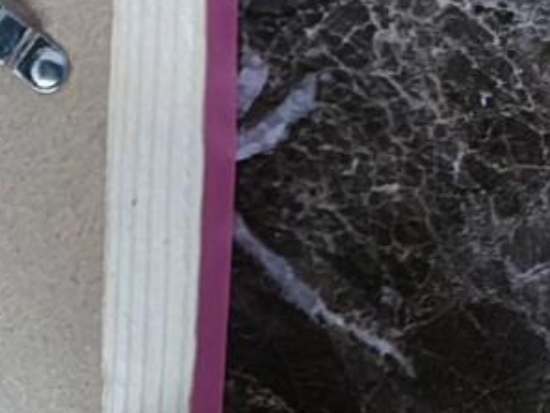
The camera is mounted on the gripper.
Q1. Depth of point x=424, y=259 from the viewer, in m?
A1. 0.100

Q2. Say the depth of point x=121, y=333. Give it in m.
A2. 0.091

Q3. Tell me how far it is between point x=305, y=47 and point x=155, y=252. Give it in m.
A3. 0.041

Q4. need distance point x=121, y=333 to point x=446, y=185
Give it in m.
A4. 0.055

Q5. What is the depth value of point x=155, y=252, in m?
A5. 0.091

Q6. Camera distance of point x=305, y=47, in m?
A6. 0.102

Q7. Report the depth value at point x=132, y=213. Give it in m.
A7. 0.091

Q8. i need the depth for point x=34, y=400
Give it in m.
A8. 0.105

